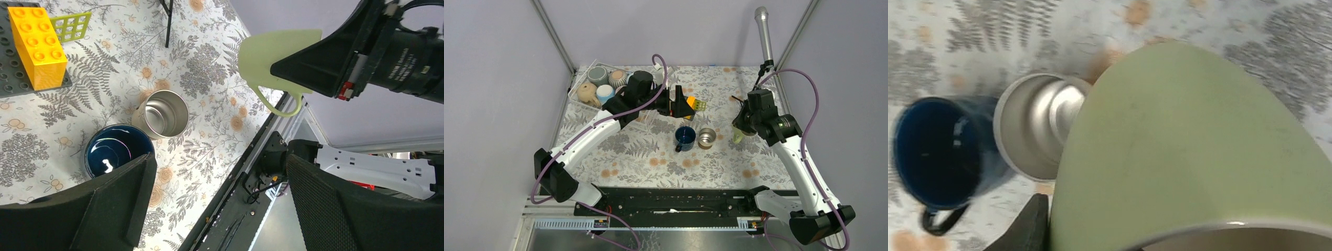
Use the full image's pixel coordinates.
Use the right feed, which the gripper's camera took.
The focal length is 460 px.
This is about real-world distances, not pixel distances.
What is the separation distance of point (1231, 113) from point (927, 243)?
1.409 ft

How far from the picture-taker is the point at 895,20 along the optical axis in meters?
0.440

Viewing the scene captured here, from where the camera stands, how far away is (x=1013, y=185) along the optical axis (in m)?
0.419

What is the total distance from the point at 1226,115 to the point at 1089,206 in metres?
0.039

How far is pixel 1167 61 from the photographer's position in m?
0.138

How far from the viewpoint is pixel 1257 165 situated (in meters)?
0.093

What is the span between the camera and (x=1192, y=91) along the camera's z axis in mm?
119

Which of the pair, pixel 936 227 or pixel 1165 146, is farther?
pixel 936 227

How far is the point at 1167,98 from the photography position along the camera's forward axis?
11.7 centimetres

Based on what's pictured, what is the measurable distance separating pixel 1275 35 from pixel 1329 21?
1.39 inches

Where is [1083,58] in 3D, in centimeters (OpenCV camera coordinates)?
(-2.3, -5.7, 38.9)

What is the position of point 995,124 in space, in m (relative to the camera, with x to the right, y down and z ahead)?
(-0.085, -0.001, 0.328)

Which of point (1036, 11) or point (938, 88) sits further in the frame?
point (938, 88)

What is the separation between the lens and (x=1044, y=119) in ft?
1.200

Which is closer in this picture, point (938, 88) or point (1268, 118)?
point (1268, 118)

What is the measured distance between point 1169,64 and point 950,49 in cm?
34.0

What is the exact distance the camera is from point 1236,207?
83 millimetres
